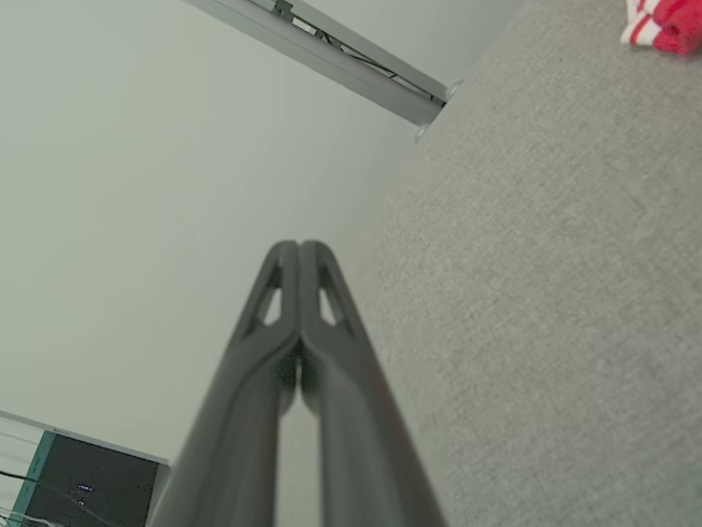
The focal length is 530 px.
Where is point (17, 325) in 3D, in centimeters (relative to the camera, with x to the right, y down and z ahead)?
(-62.2, 11.7, 94.0)

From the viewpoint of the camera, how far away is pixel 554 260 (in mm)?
230

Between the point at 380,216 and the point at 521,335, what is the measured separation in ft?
0.692

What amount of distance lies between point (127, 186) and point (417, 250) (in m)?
0.581

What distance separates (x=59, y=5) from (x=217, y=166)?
283 mm

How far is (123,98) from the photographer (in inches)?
26.54

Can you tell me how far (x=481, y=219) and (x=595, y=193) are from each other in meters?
0.071

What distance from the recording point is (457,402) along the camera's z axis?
0.813ft

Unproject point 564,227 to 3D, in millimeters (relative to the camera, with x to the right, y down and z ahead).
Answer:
(91, -16, 233)

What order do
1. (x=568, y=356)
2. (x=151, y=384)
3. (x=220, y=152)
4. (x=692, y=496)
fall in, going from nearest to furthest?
(x=692, y=496)
(x=568, y=356)
(x=220, y=152)
(x=151, y=384)

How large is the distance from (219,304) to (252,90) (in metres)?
0.404

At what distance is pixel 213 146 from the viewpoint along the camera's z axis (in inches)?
28.73

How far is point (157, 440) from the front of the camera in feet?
3.924

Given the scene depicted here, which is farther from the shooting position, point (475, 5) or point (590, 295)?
point (475, 5)

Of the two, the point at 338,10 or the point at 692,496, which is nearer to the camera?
the point at 692,496

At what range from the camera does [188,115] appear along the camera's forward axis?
27.44 inches

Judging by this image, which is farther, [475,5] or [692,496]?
[475,5]

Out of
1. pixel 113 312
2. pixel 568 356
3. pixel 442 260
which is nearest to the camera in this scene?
pixel 568 356

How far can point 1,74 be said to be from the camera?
64.2 centimetres

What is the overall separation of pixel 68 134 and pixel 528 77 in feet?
2.104

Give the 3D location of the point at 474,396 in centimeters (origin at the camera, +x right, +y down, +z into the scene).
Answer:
(5.3, 5.8, 24.0)

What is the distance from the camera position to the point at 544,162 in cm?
26.2

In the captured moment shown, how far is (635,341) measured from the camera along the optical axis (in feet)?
0.610
